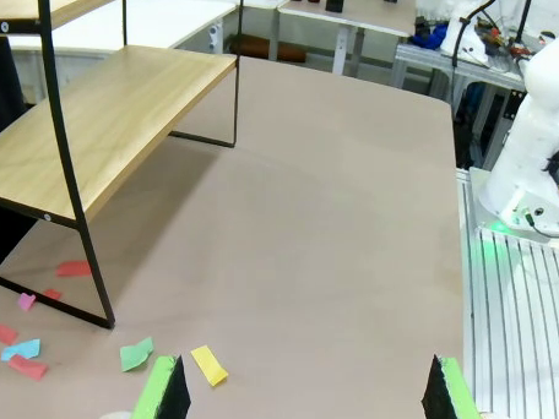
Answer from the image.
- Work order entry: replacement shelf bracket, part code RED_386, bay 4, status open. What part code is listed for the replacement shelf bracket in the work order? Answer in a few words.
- RED_386
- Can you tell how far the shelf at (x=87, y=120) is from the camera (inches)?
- 19.3 in
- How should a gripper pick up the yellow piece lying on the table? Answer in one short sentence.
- Pinch it gently by a raised edge or corner, since it looks thin and light.
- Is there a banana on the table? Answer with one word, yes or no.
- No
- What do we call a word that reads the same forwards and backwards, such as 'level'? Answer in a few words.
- A palindrome
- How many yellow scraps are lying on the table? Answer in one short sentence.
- There is one yellow scrap on the table.
